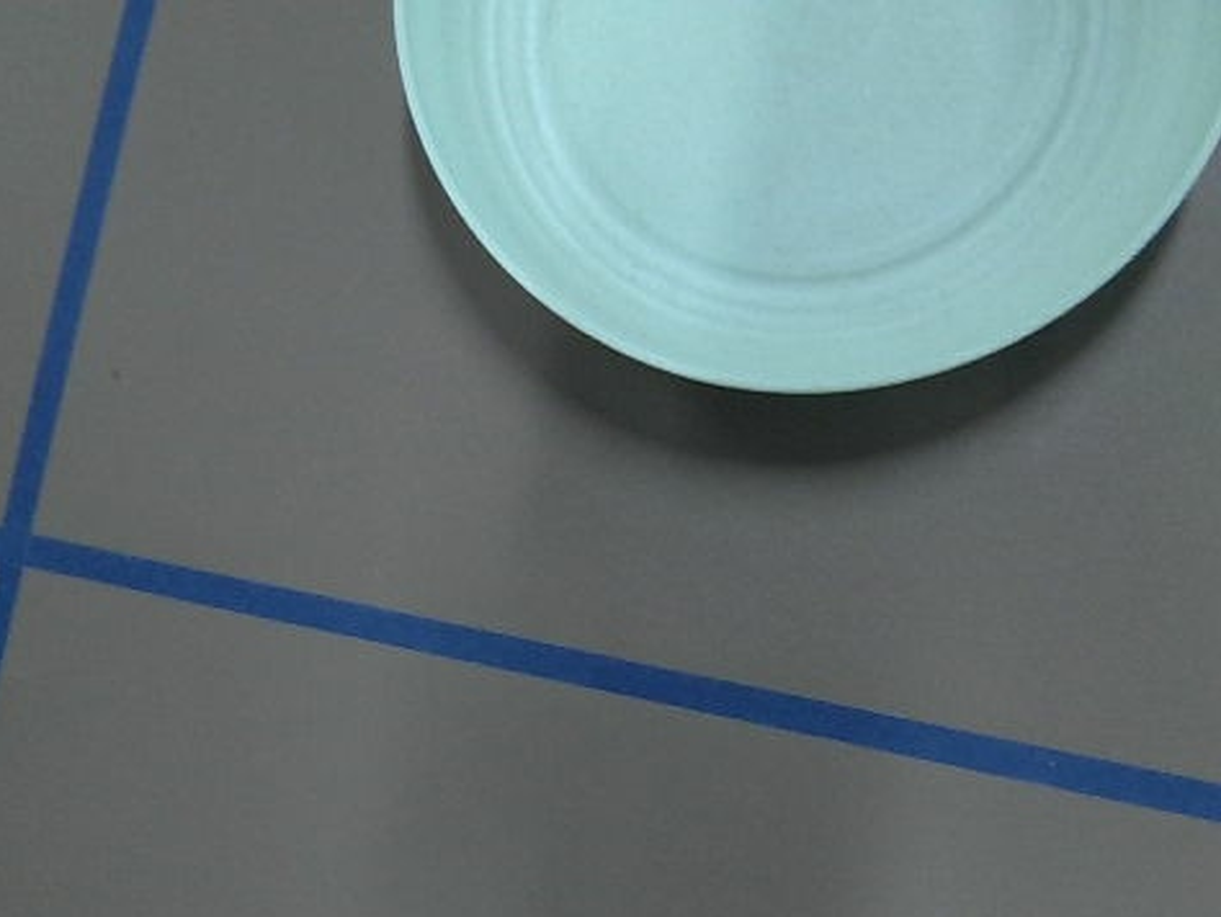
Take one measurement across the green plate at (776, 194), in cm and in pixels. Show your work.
Real span ≈ 19.1 cm
Opposite edges: (452, 195), (1183, 195)
Span in the image = 1183 − 452 = 731 px
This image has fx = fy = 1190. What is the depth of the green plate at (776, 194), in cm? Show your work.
Depth = focal length × real span ÷ span in the image = 1190 × 19.1 ÷ 731 = 31.1 cm
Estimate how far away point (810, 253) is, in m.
0.336
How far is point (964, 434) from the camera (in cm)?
33.3
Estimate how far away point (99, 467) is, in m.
0.364
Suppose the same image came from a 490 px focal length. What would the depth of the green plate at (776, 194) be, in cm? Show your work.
Depth = focal length × real span ÷ span in the image = 490 × 19.1 ÷ 731 = 12.8 cm
